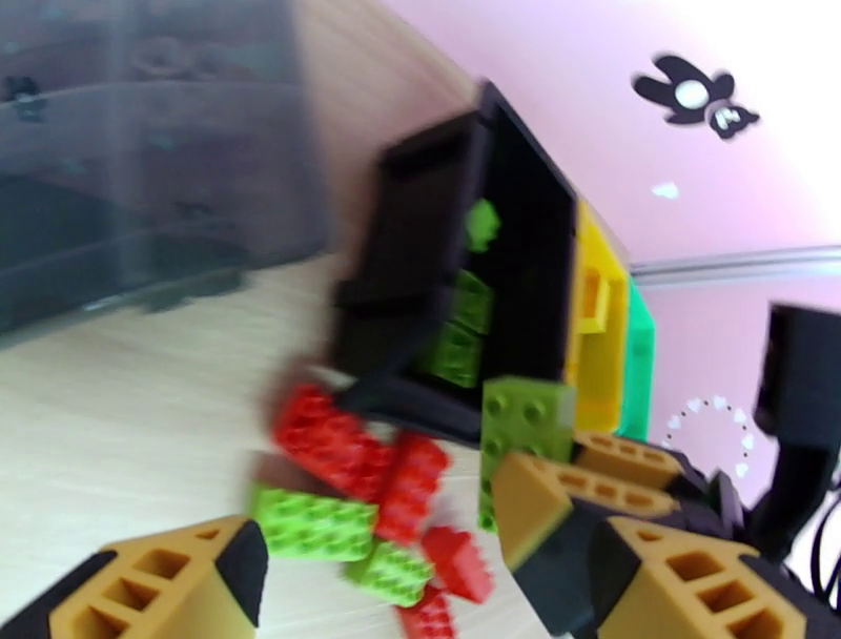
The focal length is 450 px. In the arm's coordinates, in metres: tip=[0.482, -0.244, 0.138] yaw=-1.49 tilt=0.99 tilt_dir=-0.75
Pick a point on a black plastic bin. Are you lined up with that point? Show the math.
Black plastic bin: pixel (477, 156)
Going straight down, the gripper lands at: (213, 458)
Gap right in the picture ≈ 0.082 m
Gap up in the picture ≈ 0.140 m
Picture right, in the arm's axes = (cos(yaw), sin(yaw)) = (cos(-1.49), sin(-1.49)) = (0.081, -0.997)
Picture up, in the arm's axes = (-sin(yaw), cos(yaw)) = (0.997, 0.081)
Move = gap right × picture right + gap up × picture up = 0.082 × (0.081, -0.997) + 0.140 × (0.997, 0.081) = (0.146, -0.070) m
Target = tip + move = (0.482, -0.244) + (0.146, -0.070) = (0.628, -0.314) m
Distance to move = √(0.146² + (-0.070)²) = 0.162 m
Lined up (within 0.02 m)? 0.162 ≥ 0.02, so no
